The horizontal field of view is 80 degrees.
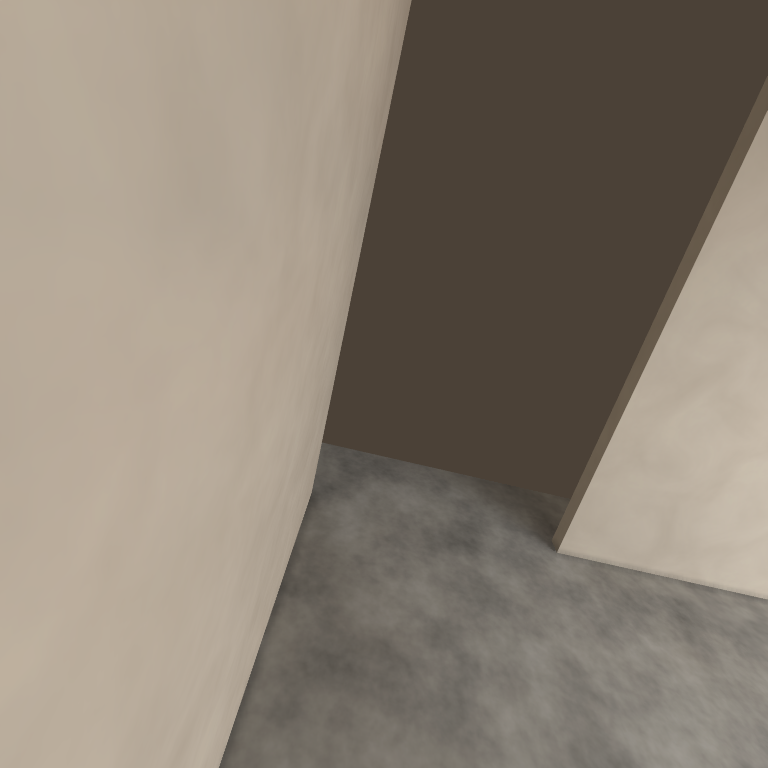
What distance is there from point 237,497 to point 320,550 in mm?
1530

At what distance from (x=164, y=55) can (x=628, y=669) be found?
245.8cm

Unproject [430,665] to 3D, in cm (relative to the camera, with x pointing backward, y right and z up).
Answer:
(-173.3, 17.7, -107.1)

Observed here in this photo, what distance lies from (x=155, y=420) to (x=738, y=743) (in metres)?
2.44

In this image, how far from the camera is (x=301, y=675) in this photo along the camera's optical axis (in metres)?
1.59

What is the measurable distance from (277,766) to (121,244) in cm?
160.5

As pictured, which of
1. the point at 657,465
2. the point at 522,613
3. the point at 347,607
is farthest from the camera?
the point at 657,465

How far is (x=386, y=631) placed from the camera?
182.5cm

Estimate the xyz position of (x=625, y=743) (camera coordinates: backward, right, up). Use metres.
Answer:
(-1.628, 0.863, -1.284)

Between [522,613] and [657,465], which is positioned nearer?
[522,613]

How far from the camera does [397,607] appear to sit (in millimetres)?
1945

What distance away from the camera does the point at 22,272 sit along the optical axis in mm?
206

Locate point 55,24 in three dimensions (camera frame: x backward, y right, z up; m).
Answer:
(-0.193, -0.139, 0.152)

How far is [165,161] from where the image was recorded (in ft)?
0.99

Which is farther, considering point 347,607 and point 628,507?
point 628,507

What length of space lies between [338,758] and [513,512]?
1.73m

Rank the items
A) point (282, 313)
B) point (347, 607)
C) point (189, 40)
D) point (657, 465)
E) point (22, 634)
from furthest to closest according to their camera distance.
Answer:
1. point (657, 465)
2. point (347, 607)
3. point (282, 313)
4. point (189, 40)
5. point (22, 634)

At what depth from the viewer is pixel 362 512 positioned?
8.098 feet

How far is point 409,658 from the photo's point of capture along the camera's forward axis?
174.0 centimetres

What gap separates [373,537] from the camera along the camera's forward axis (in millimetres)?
2308

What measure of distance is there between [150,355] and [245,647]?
1.21 m

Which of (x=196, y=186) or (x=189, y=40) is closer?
(x=189, y=40)

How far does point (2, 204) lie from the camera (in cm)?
18.7
